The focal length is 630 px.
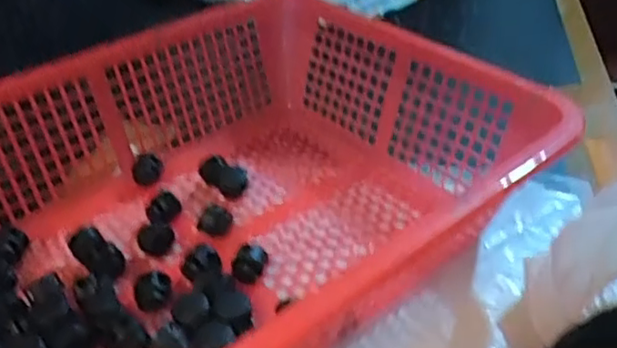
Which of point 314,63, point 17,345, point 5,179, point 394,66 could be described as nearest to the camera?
point 17,345

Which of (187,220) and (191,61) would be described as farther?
(191,61)

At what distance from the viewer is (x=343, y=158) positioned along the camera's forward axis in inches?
15.08

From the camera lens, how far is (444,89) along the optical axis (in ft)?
1.117

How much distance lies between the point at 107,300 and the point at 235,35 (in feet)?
0.609

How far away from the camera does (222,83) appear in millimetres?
396

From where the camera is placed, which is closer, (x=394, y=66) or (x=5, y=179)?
(x=5, y=179)

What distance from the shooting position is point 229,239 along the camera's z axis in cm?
32.2

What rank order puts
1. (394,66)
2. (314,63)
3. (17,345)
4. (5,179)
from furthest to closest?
(314,63) > (394,66) > (5,179) > (17,345)

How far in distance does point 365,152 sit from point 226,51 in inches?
4.22

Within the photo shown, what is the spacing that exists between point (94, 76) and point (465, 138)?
20.4 centimetres

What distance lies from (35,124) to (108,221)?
64 mm

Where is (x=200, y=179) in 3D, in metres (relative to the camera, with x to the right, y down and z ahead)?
(-0.062, 0.003, 0.358)

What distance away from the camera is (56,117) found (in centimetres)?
33.6

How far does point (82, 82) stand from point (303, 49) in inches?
5.52

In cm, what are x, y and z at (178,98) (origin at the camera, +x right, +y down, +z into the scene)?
(-7.8, -4.5, 37.8)

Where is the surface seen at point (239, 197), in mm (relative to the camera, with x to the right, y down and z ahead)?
(-39, 13, 351)

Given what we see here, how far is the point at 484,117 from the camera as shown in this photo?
32.5cm

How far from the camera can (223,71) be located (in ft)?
1.293

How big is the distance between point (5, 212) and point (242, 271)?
137mm

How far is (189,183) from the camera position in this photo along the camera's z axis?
1.185 ft

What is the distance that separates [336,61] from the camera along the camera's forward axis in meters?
0.391

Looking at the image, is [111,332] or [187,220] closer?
[111,332]
